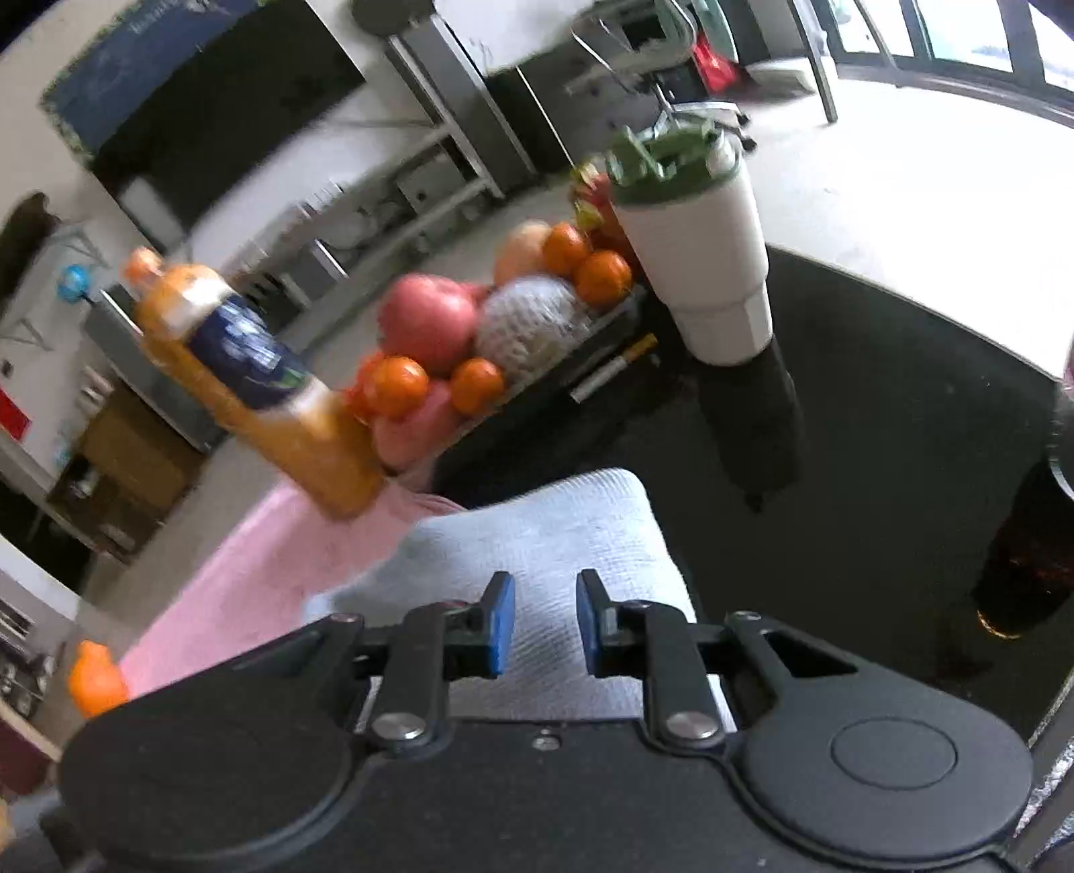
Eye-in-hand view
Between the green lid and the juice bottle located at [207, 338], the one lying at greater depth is the juice bottle.
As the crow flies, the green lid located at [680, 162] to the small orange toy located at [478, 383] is one hundred ninety-four millimetres.
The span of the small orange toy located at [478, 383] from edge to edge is forty-two millimetres.
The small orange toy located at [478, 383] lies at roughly three hundred thirty-eight millimetres from the camera.
